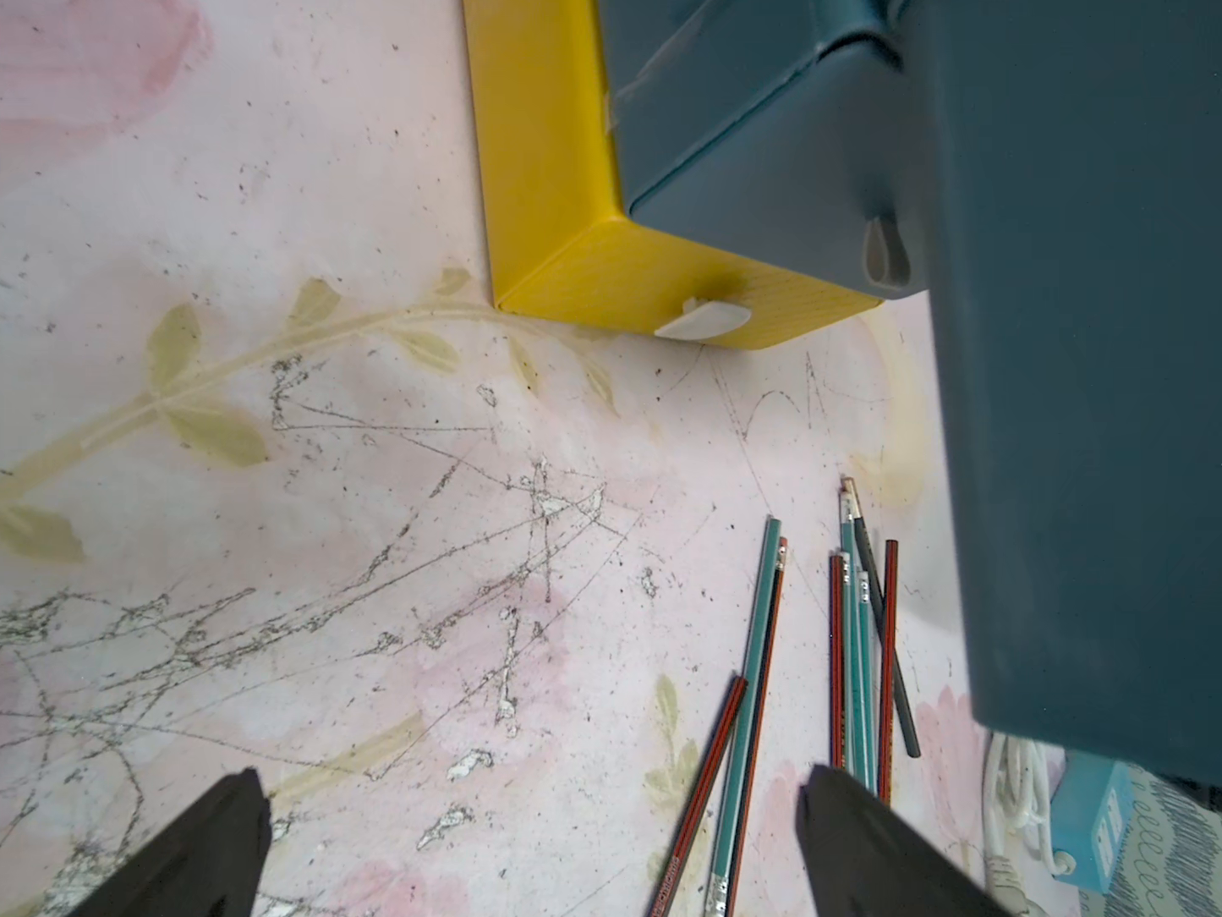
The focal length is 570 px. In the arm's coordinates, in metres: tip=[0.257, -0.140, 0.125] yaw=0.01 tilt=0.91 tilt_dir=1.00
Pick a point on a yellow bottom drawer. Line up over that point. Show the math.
Yellow bottom drawer: pixel (550, 163)
Spot straight below the gripper: (341, 729)
Error right in the picture ≈ 0.038 m
Error up in the picture ≈ 0.172 m
Picture right, in the arm's axes = (cos(yaw), sin(yaw)) = (cos(0.01), sin(0.01)) = (1.000, 0.010)
Picture up, in the arm's axes = (-sin(yaw), cos(yaw)) = (-0.010, 1.000)
Move = error right · picture right + error up · picture up = 0.038 · (1.000, 0.010) + 0.172 · (-0.010, 1.000) = (0.036, 0.172) m
Target = tip + move = (0.257, -0.140) + (0.036, 0.172) = (0.293, 0.032) m
Length of the move = √(0.036² + 0.172²) = 0.176 m
Lined up before the move (within 0.02 m)? 0.176 ≥ 0.02, so no
